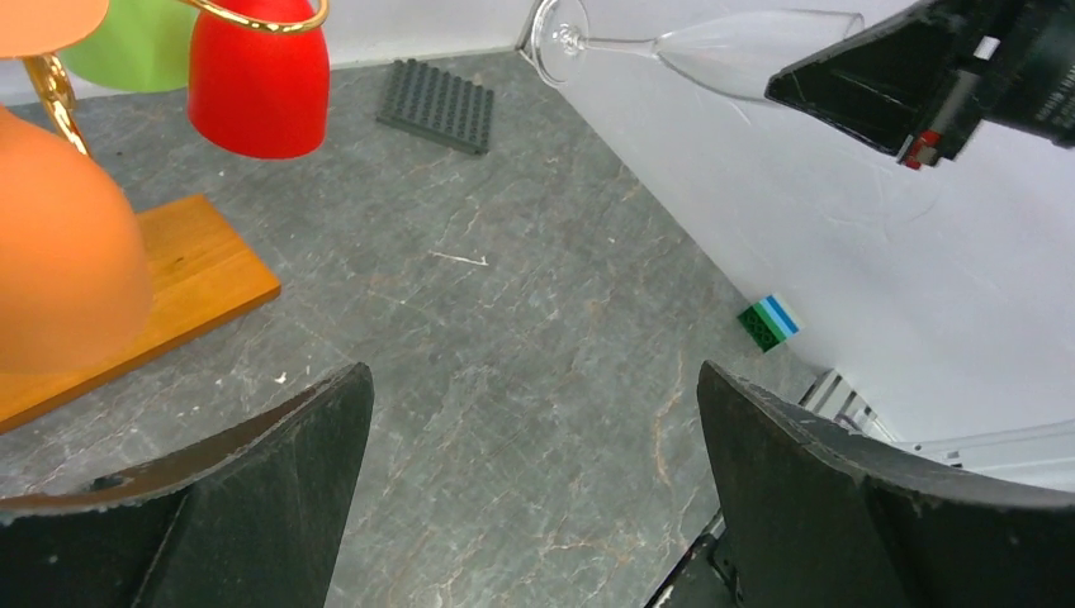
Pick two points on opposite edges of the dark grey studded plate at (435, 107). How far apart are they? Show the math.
True size ~ 14.0 cm
Opposite edges: (386, 87), (489, 123)
Size in pixels = sqrt((489 - 386)**2 + (123 - 87)**2) = 109 px
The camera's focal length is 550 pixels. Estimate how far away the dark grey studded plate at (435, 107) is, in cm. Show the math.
Distance = focal length * true size / size in pixels = 550 * 14.0 / 109 = 70.6 cm
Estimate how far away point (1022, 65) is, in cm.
22.2
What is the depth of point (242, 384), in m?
0.449
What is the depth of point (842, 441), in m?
0.090
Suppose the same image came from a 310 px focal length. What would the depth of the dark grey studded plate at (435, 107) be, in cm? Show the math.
Distance = focal length * true size / size in pixels = 310 * 14.0 / 109 = 39.8 cm
